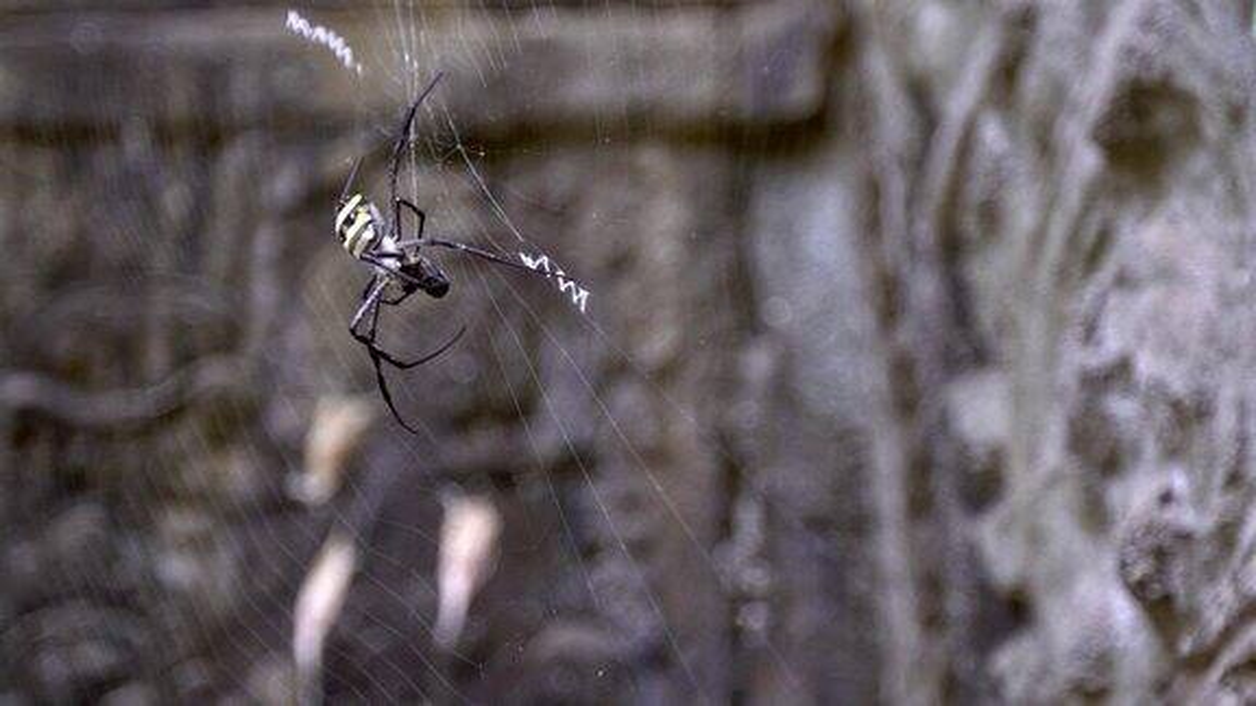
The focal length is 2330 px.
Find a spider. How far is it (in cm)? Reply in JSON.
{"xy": [393, 262], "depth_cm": 40.7}
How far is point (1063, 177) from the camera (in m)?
0.38
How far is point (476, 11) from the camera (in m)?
0.46
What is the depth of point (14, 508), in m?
0.46
